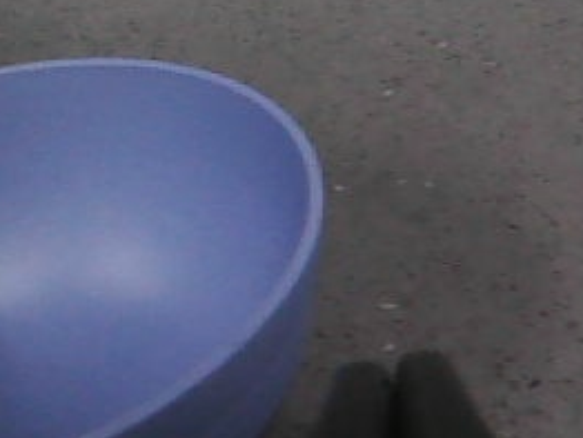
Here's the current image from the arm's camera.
Estimate, in the real 3D scene, the distance from the surface at (352, 312) to the surface at (165, 350). Round it. Answer in a sentence.
A string stretched from the surface at (352, 312) to the surface at (165, 350) would measure 0.06 meters.
Estimate, in the real 3D scene, the distance from the surface at (377, 96) to the surface at (25, 165). Round it. Answer in a sentence.
A string stretched from the surface at (377, 96) to the surface at (25, 165) would measure 0.15 meters.
Estimate, in the real 3D scene, the distance from the surface at (305, 261) to the surface at (388, 403). Round it. Answer in a sentence.
A string stretched from the surface at (305, 261) to the surface at (388, 403) would measure 0.12 meters.
Guess how far the surface at (370, 285) is from the lens. Round it. Answer in a sentence.
From where the picture was taken, the surface at (370, 285) is about 0.33 meters away.
Need depth of the surface at (25, 165) from the camera. Round it. Answer in a sentence.
From the viewpoint of this photo, the surface at (25, 165) is 0.32 meters away.
How far off is the surface at (377, 96) from whoever took this picture? Round it. Answer in a sentence.
The z-distance from the camera to the surface at (377, 96) is 0.41 meters.
